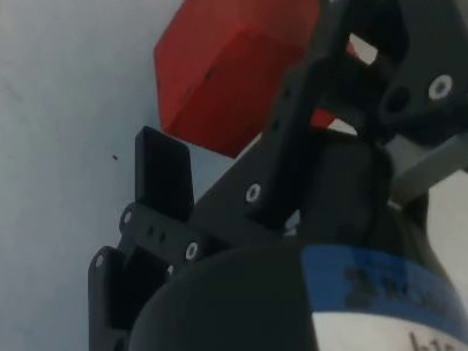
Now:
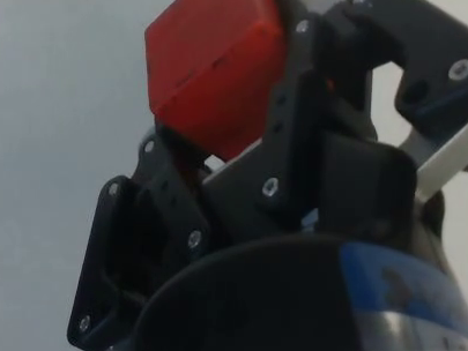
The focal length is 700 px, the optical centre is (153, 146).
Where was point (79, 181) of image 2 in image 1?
out of view
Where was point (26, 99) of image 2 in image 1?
out of view
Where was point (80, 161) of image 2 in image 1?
out of view
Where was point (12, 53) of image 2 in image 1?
out of view
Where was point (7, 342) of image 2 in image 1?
out of view
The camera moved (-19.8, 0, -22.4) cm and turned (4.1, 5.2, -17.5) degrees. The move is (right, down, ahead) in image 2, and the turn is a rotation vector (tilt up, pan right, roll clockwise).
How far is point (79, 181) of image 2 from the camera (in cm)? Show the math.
In image 1: out of view, so can't triangulate
Estimated depth ~ 55.6 cm
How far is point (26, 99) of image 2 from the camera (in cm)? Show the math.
In image 1: out of view, so can't triangulate
Estimated depth ~ 51.0 cm
